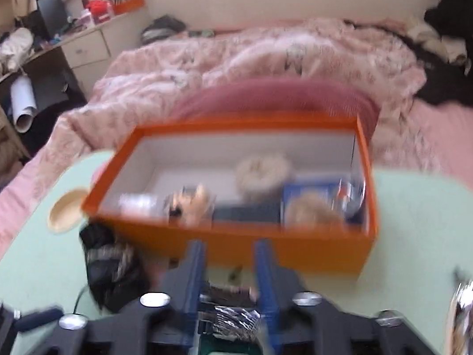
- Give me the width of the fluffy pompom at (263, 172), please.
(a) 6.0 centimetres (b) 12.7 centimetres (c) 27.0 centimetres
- (a) 6.0 centimetres
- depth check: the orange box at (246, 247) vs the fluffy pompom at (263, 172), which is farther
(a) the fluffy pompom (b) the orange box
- (a) the fluffy pompom
